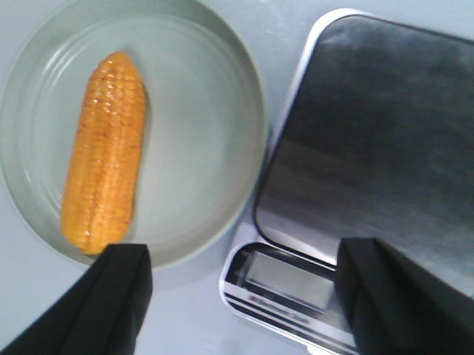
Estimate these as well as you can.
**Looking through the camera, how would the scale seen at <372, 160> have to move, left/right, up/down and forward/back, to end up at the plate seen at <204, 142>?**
Left 10.0 centimetres, then up 1.4 centimetres, then forward 4.8 centimetres.

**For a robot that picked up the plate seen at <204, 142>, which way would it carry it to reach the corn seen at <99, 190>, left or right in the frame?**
Left.

